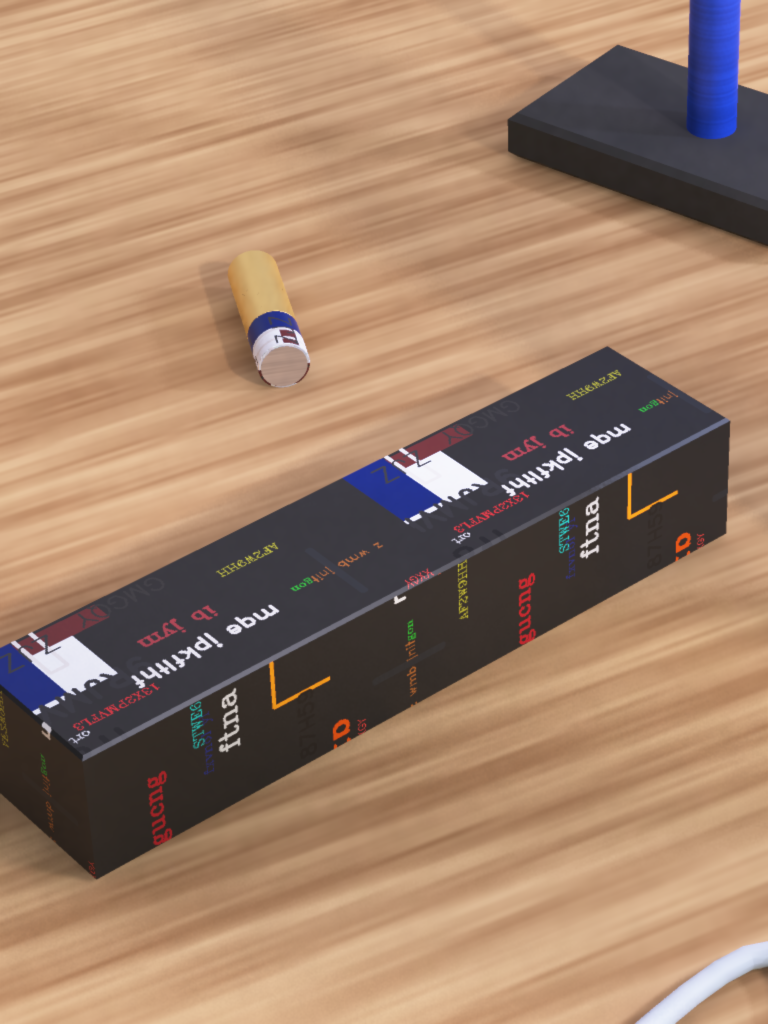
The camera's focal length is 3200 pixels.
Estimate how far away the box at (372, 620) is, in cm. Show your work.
Actual span ≈ 5.6 cm
Endpoints: (304, 497), (417, 702)
Span in pixels = √((417 - 304)² + (702 - 497)²) = 234 px
Depth = focal length · actual span / span in pixels = 3200 · 5.6 / 234 = 76.6 cm
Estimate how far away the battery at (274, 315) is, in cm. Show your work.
Actual span ≈ 1.4 cm
Endpoints: (244, 326), (292, 310)
Span in pixels = √((292 - 244)² + (326 - 310)²) = 51 px
Depth = focal length · actual span / span in pixels = 3200 · 1.4 / 51 = 87.8 cm
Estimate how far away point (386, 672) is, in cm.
74.7
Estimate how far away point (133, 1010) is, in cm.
68.2
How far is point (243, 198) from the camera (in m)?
0.95
